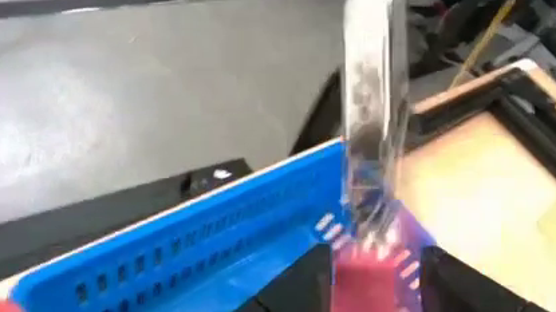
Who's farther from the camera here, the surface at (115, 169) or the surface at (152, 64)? surface at (152, 64)
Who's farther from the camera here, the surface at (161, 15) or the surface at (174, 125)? surface at (161, 15)
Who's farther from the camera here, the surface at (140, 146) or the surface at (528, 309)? surface at (140, 146)
